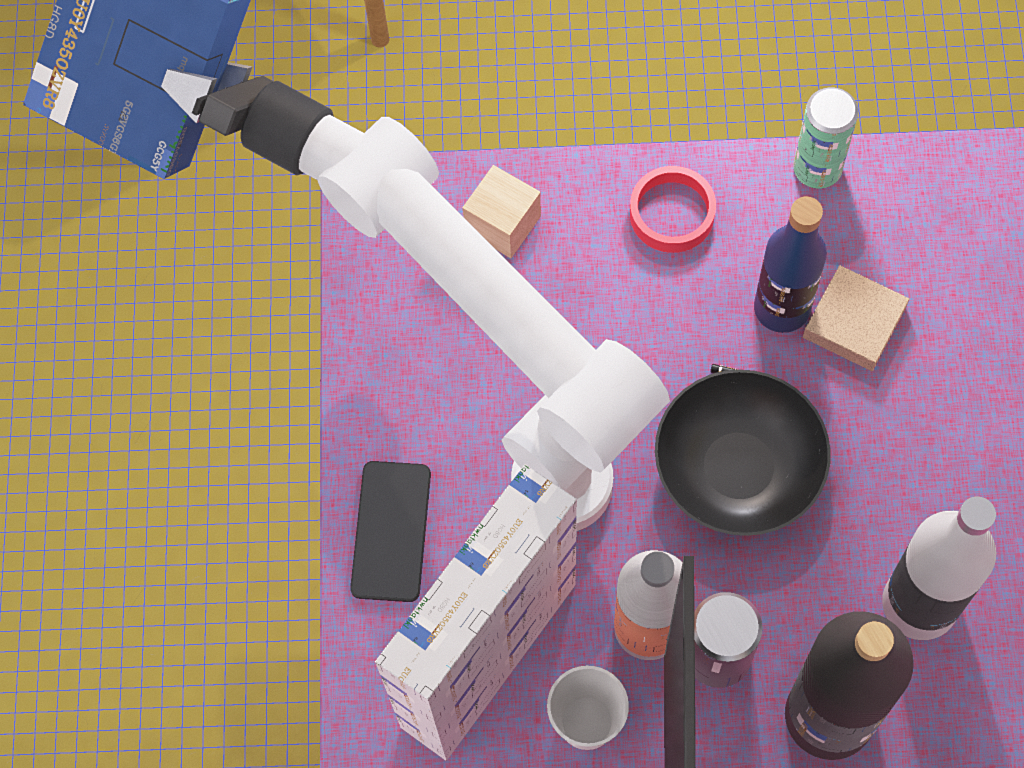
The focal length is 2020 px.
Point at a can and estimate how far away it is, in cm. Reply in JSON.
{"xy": [825, 137], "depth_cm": 206.5}
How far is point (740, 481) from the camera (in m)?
2.057
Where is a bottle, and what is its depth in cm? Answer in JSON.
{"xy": [646, 603], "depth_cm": 184.3}
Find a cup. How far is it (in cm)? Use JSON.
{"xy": [587, 706], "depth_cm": 197.9}
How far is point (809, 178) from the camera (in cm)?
215.6
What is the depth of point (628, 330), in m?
2.124
